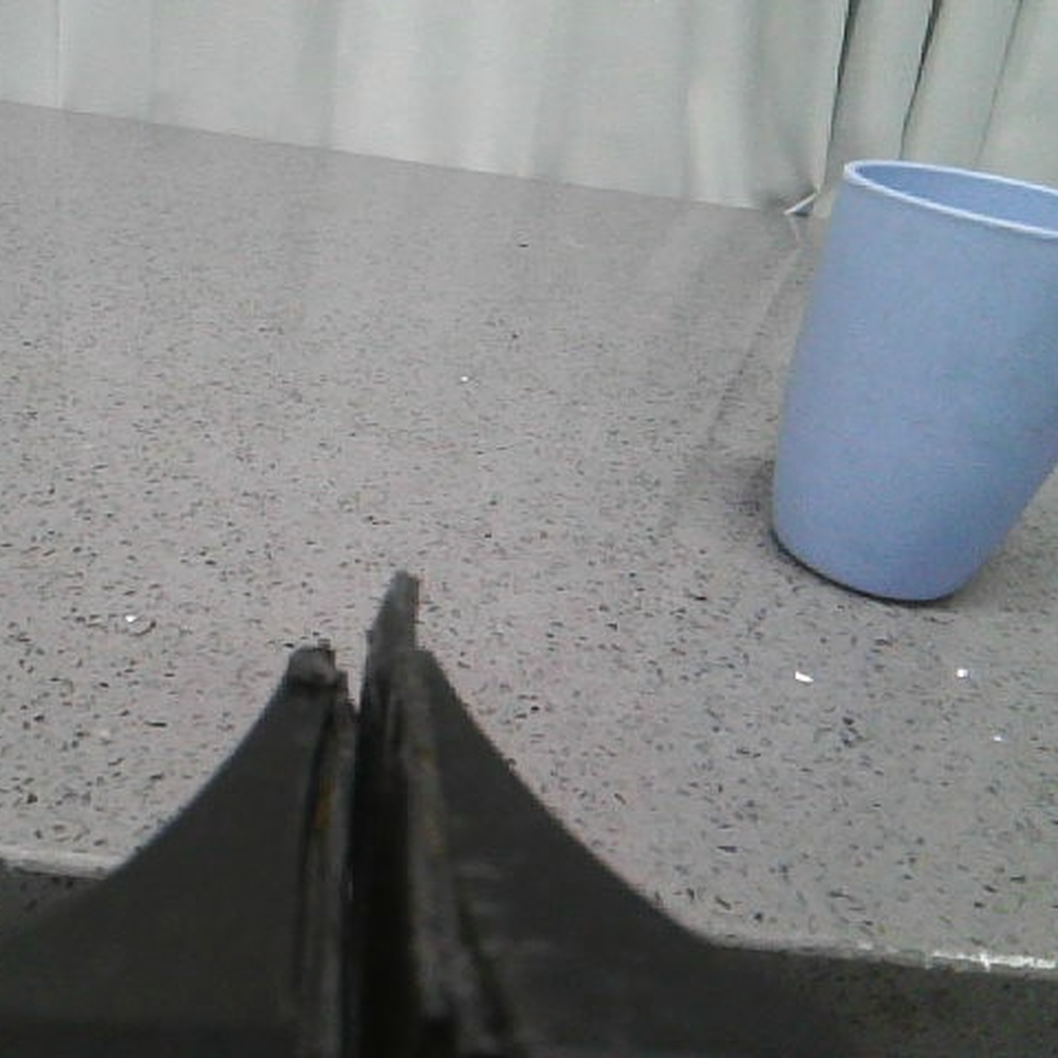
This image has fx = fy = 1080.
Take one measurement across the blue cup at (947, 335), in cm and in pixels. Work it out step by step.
Real size ≈ 12.1 cm
Edges: (890, 596), (983, 174)
Size in pixels = sqrt((983 - 890)^2 + (596 - 174)^2) = 432 px
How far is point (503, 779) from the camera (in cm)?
8.9
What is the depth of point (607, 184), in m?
0.76
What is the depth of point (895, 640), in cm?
28.4
